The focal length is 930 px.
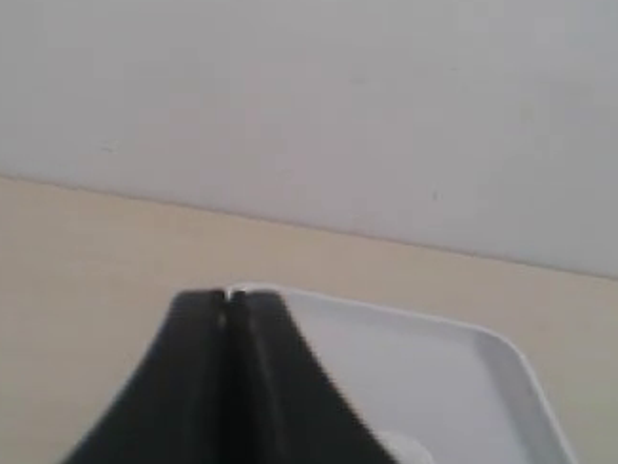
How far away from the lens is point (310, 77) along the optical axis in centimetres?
66.2

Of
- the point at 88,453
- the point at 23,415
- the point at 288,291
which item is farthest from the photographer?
the point at 288,291

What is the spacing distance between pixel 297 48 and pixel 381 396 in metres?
0.24

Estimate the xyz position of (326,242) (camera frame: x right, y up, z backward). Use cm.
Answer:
(1.3, -0.8, -71.5)

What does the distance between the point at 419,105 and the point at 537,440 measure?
0.24 m

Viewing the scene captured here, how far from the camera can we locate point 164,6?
0.62 meters

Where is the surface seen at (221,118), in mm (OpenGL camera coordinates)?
(-63, 82, -673)

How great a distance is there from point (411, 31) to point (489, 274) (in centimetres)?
20.0

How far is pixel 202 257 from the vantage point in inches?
25.51

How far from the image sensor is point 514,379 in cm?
60.2

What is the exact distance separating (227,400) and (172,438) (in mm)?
16

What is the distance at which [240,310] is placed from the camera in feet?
0.36

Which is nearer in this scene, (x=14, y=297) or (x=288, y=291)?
(x=14, y=297)

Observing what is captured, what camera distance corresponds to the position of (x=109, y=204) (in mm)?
680

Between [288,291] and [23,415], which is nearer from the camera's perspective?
[23,415]

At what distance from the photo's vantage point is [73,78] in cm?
64.4

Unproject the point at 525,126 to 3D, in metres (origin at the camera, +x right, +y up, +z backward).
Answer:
(0.158, 0.078, -0.699)

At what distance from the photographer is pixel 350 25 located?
2.116 ft

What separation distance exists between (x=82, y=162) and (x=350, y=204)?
205mm

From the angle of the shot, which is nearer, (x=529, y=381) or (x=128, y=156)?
(x=529, y=381)

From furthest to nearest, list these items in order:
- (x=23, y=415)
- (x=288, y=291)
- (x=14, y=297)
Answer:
(x=288, y=291)
(x=14, y=297)
(x=23, y=415)

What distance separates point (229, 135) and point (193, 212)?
6.7 cm

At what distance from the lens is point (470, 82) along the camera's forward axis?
67.6 cm
